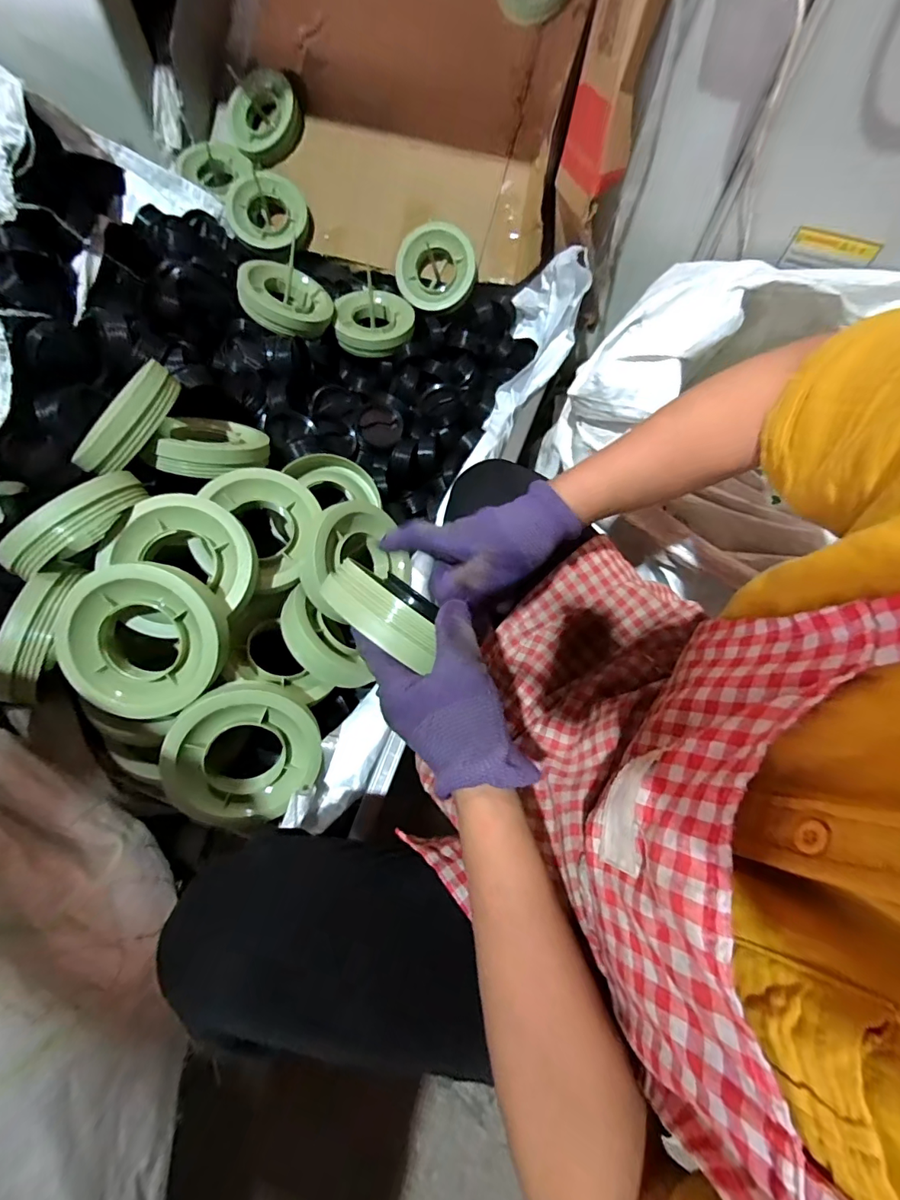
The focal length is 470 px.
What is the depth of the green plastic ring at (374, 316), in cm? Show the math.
Edges: (343, 349), (402, 298)
Actual size: about 12.9 cm
Size in the image = sqrt((402 - 343)^2 + (349 - 298)^2) = 78 px
Depth = focal length * actual size / size in the image = 470 * 12.9 / 78 = 77.7 cm
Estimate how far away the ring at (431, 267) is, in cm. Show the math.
Edges: (435, 221), (435, 313)
Actual size: about 15.6 cm
Size in the image = 313 - 221 = 92 px
Depth = focal length * actual size / size in the image = 470 * 15.6 / 92 = 79.7 cm
